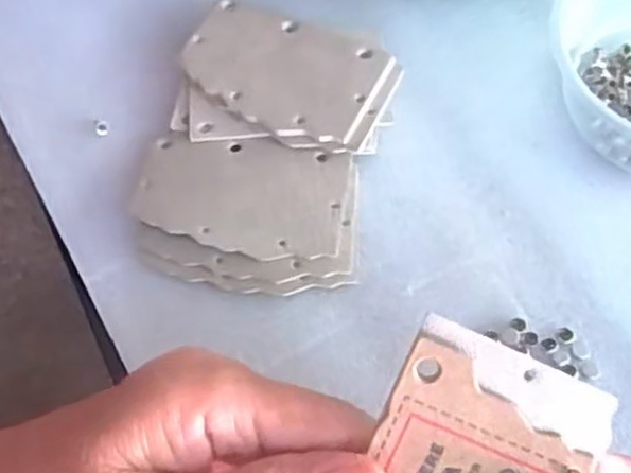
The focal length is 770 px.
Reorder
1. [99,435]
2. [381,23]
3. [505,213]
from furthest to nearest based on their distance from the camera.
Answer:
[381,23] > [505,213] > [99,435]

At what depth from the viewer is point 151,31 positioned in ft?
1.206

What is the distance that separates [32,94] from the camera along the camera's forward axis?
1.161 ft

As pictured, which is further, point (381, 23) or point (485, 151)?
point (381, 23)

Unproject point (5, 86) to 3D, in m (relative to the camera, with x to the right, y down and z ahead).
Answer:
(-0.136, -0.065, 0.358)

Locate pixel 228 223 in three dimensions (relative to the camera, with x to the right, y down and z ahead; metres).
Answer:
(-0.033, -0.005, 0.305)

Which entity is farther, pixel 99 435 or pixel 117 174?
pixel 117 174

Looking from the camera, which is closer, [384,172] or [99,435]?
[99,435]

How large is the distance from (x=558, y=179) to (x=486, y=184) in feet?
0.099

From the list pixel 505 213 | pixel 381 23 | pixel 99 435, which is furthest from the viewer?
pixel 381 23

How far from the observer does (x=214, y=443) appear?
7.61 inches

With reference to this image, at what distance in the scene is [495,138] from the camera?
0.334 metres

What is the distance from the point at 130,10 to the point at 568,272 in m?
0.232

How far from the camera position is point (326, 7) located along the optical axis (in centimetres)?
37.0

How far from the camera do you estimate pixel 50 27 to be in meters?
0.372

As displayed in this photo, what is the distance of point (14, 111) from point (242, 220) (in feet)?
0.393

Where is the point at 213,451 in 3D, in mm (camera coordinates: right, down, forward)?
(-26, 54, 194)

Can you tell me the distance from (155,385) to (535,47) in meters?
0.248

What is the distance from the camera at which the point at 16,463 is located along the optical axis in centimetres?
19.6

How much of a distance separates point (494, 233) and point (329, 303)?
0.073 meters

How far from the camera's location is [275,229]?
304 millimetres

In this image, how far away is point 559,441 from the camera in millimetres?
182

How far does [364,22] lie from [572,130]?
0.356ft
